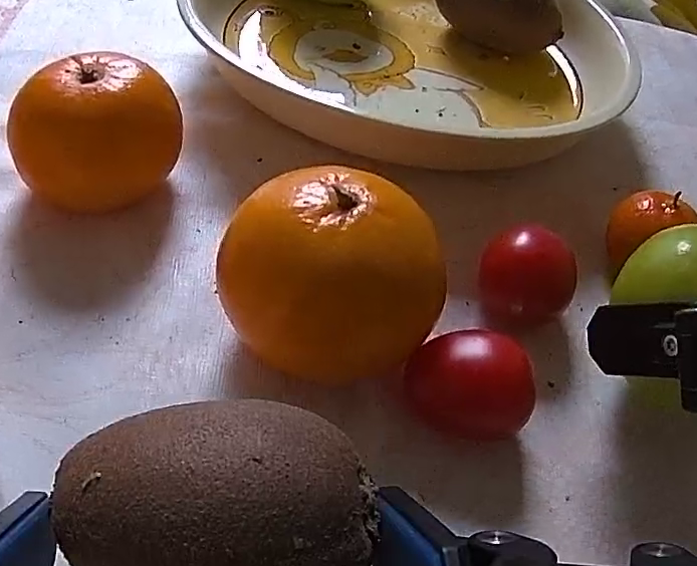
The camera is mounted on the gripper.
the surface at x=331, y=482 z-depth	12.8cm
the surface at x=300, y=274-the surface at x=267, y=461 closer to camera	the surface at x=267, y=461
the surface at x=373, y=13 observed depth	34.8cm
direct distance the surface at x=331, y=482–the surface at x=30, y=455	9.6cm
